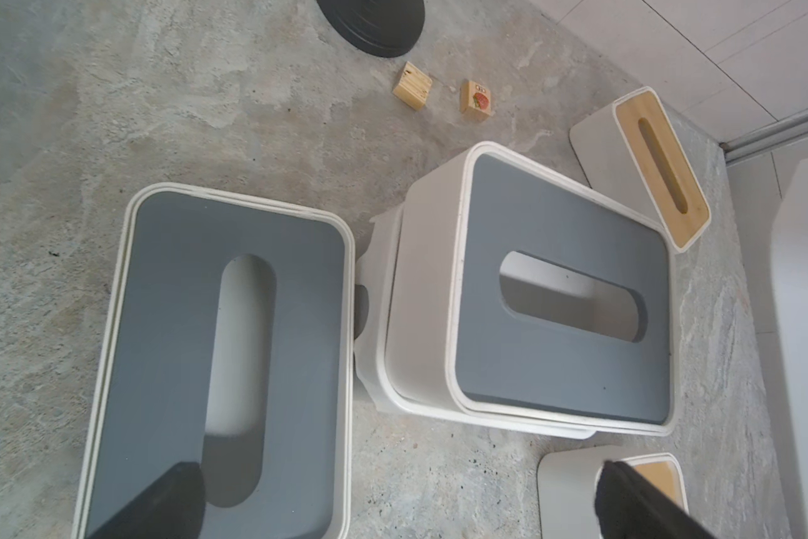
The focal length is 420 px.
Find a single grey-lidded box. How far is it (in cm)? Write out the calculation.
Position in the image: (172, 337)
Opposite edges: (97, 373), (352, 416)
Apparent size = √((352 − 97)² + (416 − 373)²) = 259 px
Physical size ≈ 12.5 cm
Distance from the camera = focal length × physical size / apparent size = 420 × 12.5 / 259 = 20.3 cm
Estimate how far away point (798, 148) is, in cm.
70.0
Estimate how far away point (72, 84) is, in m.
0.256
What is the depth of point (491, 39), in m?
0.476
